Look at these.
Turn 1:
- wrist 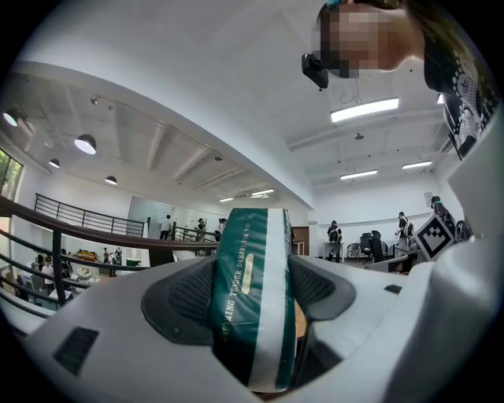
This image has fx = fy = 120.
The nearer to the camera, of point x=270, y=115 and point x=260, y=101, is point x=260, y=101.
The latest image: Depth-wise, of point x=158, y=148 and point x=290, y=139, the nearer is point x=290, y=139.
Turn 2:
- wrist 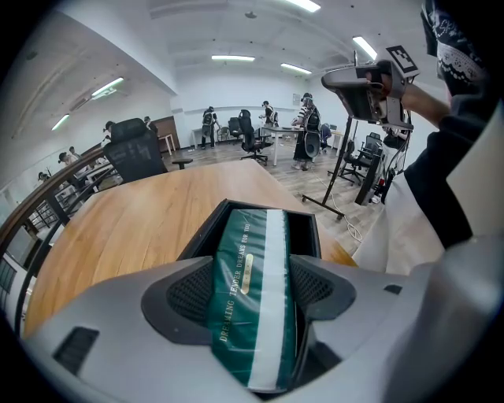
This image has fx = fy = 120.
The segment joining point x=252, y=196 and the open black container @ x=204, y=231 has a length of 0.8ft.
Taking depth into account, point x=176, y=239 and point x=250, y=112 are 18.9ft apart.
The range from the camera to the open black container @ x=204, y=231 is 0.4ft.
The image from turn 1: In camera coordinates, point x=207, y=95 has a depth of 4.1ft.
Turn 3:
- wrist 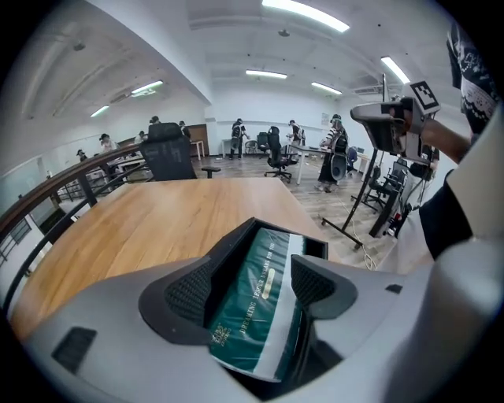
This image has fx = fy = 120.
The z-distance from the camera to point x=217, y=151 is 16.2ft.
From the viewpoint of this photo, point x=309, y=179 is 9.8ft away.
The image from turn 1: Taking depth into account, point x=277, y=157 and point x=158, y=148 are 14.4ft apart.
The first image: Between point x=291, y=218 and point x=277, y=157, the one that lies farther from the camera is point x=291, y=218.
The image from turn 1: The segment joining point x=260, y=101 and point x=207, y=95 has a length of 4.5ft.
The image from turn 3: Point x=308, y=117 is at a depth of 15.0ft.
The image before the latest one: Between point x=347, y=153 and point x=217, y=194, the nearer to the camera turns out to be point x=217, y=194.
